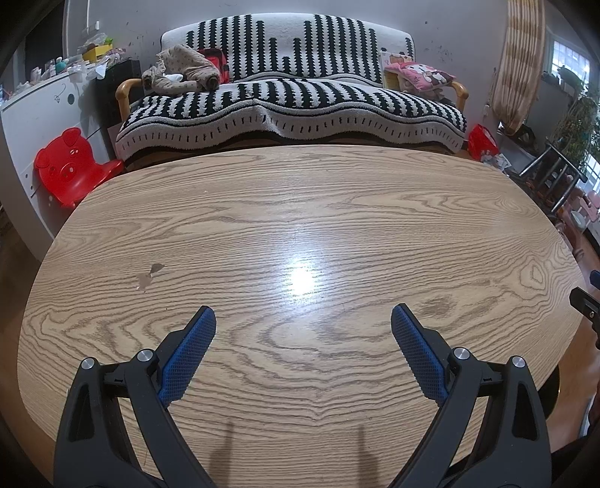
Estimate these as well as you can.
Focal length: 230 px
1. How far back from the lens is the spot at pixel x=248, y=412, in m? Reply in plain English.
From where the picture was taken, the spot at pixel x=248, y=412 is about 0.139 m away.
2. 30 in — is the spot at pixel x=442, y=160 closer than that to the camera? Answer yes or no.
yes
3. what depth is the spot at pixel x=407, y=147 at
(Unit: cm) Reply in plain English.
The camera is separated from the spot at pixel x=407, y=147 by 87.9 cm.
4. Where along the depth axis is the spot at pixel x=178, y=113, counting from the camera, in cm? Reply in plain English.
Looking through the camera, the spot at pixel x=178, y=113 is about 65.8 cm away.
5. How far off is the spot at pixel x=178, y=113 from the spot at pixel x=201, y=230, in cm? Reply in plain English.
From the spot at pixel x=201, y=230 to the spot at pixel x=178, y=113 it is 68.5 cm.
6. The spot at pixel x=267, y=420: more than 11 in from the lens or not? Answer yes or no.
no
